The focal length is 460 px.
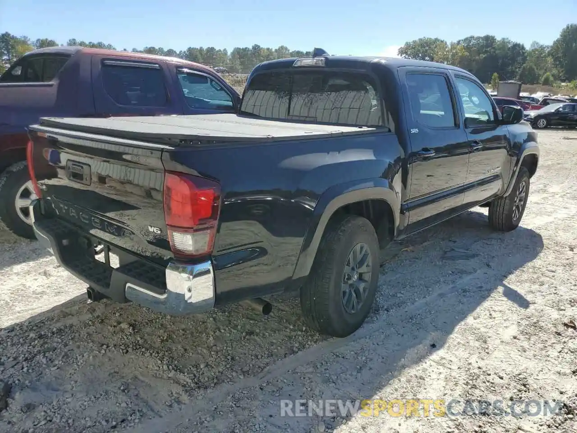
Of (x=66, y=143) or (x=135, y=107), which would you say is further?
(x=135, y=107)

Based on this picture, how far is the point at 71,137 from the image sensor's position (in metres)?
2.69

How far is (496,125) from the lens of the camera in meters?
4.88

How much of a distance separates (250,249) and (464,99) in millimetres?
3108

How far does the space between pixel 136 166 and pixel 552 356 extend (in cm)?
293

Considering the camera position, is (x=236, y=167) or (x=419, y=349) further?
(x=419, y=349)

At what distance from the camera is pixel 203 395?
8.63 feet

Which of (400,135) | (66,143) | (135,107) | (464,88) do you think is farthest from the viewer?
(135,107)

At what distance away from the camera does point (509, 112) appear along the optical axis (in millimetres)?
4855

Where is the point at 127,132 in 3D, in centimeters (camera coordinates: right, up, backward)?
(-85, 44, -243)

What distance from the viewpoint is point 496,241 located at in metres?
5.41

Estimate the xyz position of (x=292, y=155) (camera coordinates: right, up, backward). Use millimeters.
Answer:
(24, 346, -2631)

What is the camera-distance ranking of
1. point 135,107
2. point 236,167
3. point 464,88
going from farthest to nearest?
point 135,107
point 464,88
point 236,167

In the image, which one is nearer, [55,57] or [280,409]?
[280,409]

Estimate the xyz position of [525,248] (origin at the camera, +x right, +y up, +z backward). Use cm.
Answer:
(267, -36, -520)

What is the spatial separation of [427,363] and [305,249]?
115 centimetres

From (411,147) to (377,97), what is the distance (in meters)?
0.47

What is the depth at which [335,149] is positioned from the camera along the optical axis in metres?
2.90

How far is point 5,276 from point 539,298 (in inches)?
186

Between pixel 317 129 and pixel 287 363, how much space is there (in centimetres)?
160

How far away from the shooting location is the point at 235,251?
7.88ft

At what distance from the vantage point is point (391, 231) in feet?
11.9

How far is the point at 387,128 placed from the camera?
3.50 m
